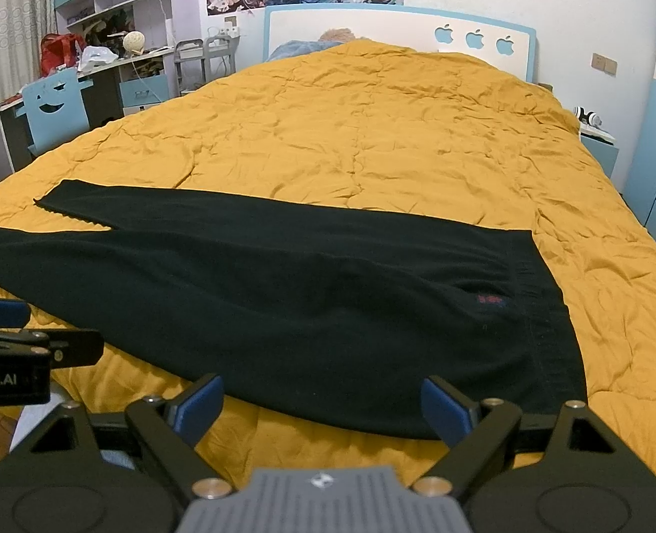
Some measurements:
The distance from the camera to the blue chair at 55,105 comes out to 157 centimetres.
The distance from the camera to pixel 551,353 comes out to 30 centimetres.
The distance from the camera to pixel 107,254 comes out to 41 centimetres.
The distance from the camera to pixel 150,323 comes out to 33 centimetres.
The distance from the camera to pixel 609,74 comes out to 151 centimetres.
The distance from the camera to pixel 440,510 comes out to 5 centimetres.
